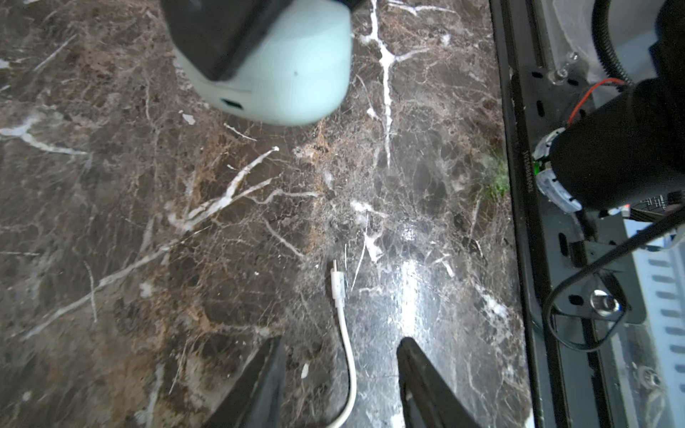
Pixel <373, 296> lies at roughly 157 mm from the camera.
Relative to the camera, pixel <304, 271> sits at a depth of 157 mm.
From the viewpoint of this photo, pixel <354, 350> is 147 mm away.
